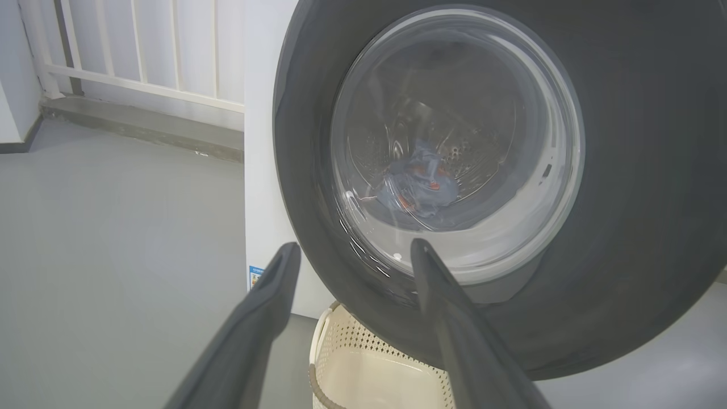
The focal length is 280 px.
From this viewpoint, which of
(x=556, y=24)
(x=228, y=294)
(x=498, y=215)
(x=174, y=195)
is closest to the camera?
(x=556, y=24)

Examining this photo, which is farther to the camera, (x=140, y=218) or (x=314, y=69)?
(x=140, y=218)

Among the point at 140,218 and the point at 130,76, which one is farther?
the point at 130,76

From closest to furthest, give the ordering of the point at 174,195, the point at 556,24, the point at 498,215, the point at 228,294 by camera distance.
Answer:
the point at 556,24, the point at 498,215, the point at 228,294, the point at 174,195

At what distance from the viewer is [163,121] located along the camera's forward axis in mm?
1207

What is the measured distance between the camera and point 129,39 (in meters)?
1.03

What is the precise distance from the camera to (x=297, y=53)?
1.106 ft

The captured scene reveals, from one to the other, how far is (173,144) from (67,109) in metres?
0.47

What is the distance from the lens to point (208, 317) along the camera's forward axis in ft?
1.96

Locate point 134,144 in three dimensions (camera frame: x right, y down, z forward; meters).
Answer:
(-1.056, -0.344, 1.217)

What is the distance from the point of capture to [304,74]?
0.35m

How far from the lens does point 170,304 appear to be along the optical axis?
60.3 cm

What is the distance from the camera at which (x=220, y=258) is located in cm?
75.6

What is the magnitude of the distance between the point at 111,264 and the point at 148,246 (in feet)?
0.30

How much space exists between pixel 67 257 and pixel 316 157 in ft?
2.37

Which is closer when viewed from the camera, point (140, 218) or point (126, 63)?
point (140, 218)

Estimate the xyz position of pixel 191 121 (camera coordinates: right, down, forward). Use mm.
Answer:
(-807, -455, 1253)

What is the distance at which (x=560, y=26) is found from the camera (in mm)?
311

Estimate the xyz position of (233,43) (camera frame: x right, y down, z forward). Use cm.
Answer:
(-50.2, -66.7, 101.6)

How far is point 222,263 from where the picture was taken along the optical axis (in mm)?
741

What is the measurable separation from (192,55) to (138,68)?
0.866 ft

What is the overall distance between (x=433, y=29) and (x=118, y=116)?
56.66 inches

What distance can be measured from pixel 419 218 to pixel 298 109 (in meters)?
0.28
